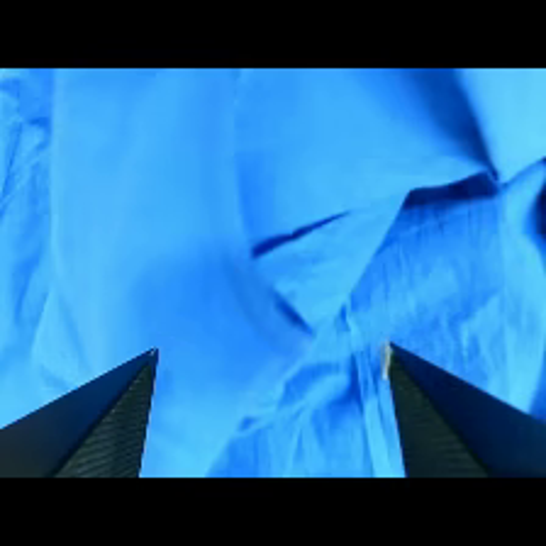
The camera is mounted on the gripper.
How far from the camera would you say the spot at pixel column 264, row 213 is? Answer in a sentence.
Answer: Its depth is about 32.0 cm.
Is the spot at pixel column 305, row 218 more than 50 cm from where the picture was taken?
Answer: no
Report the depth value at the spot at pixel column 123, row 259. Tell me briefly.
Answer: About 31.5 cm from the camera.
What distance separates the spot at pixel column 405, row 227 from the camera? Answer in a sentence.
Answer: The depth is 33.0 cm.
